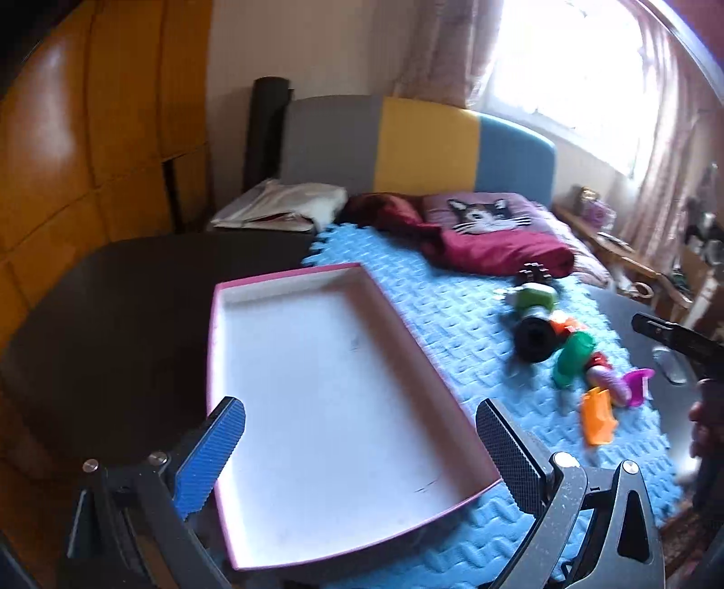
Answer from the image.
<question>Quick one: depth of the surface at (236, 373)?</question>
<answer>Looking through the camera, the surface at (236, 373) is about 24.3cm away.</answer>
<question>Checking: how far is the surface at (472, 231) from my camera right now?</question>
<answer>From where the picture was taken, the surface at (472, 231) is about 72.2cm away.</answer>
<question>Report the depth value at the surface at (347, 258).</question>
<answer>The z-distance from the camera to the surface at (347, 258) is 43.0cm.</answer>
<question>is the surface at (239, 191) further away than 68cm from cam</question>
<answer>yes</answer>
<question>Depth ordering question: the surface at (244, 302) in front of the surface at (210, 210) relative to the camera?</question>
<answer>yes</answer>
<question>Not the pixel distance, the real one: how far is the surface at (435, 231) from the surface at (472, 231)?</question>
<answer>Straight-line distance, the surface at (435, 231) to the surface at (472, 231): 33.8cm.</answer>
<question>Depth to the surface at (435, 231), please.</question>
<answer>In this image, the depth of the surface at (435, 231) is roughly 45.9cm.</answer>
